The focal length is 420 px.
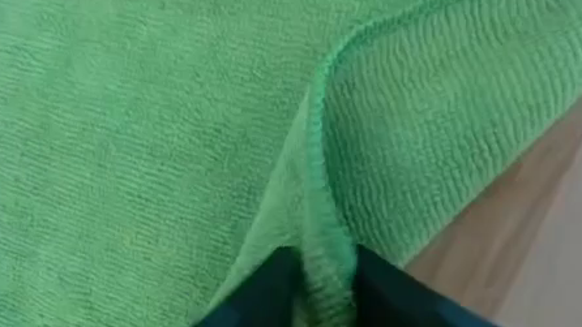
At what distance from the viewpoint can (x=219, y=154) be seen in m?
0.13

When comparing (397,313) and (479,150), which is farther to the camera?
(479,150)

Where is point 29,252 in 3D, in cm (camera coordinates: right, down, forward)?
(-9.1, 3.1, 14.1)

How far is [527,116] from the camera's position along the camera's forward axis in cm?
11.0

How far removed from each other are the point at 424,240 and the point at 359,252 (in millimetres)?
26

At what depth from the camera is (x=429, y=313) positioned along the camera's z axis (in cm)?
6.8

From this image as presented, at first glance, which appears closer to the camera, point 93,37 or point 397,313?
point 397,313

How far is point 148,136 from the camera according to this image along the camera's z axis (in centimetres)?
12.9

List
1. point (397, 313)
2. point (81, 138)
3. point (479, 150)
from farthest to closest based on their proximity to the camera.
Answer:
point (81, 138)
point (479, 150)
point (397, 313)

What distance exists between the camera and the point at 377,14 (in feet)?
0.39

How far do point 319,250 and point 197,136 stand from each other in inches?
2.12

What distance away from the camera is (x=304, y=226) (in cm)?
10.6

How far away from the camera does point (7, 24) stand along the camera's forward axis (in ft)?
0.45

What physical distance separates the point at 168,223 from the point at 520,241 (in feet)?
0.33

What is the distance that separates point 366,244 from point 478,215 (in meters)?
0.03

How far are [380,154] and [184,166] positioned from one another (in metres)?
0.06

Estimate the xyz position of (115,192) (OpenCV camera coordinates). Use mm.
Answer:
(-56, 9, 132)

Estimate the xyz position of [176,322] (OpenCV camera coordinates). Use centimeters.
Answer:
(-3.7, 5.1, 13.2)

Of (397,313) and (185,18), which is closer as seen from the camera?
(397,313)

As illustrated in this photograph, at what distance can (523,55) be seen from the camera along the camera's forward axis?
0.11 metres

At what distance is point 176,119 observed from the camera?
0.418 ft

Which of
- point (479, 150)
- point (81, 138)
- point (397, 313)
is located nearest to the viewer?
point (397, 313)
